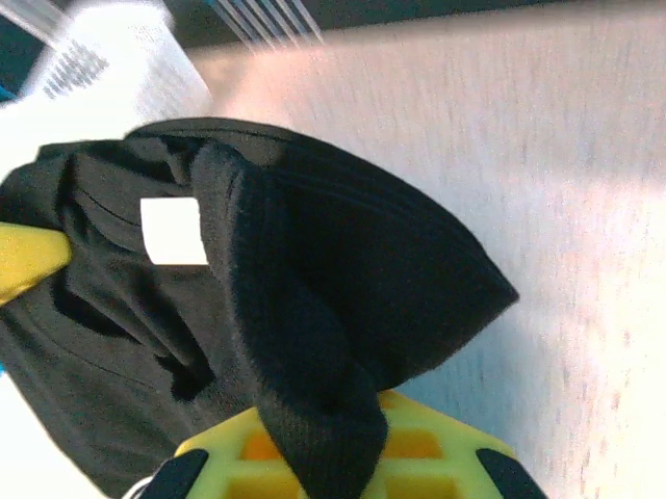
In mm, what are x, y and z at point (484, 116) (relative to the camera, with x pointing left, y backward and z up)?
(-112, -302, 102)

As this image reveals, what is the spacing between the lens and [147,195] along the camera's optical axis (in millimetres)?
175

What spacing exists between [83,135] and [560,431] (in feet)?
1.743

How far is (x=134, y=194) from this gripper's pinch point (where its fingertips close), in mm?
137

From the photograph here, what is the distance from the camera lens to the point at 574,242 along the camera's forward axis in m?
0.246

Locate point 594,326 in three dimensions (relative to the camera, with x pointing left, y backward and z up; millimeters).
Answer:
(-147, -228, -41)

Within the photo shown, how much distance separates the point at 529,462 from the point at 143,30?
0.552 metres

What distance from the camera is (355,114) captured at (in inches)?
14.53

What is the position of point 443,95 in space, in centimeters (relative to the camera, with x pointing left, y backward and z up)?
(-8.8, -32.7, 12.8)

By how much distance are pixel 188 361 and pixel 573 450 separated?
204 millimetres

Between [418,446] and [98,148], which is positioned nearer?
[418,446]

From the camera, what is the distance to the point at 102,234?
0.188 m

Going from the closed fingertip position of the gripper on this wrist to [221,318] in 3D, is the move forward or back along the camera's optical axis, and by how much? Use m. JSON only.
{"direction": "forward", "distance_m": 0.072}

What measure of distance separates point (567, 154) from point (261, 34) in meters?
0.352

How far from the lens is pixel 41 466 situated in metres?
0.460

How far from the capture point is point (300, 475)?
0.057 meters

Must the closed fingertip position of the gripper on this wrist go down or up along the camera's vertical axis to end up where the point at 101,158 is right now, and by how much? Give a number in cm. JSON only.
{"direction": "up", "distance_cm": 7.8}

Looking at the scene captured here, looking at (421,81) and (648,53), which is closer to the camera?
(648,53)

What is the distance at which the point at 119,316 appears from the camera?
185 millimetres

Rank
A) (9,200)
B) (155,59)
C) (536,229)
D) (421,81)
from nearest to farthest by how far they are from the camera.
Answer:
(9,200)
(536,229)
(421,81)
(155,59)

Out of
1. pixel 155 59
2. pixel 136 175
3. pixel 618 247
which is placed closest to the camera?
pixel 136 175

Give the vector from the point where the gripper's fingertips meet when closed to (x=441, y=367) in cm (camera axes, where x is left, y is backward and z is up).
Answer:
(-6.8, -17.2, -4.0)

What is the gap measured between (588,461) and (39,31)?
798 mm

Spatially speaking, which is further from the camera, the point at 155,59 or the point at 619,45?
the point at 155,59

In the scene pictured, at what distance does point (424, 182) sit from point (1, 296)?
0.867 ft

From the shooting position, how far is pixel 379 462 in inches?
2.38

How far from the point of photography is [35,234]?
0.183m
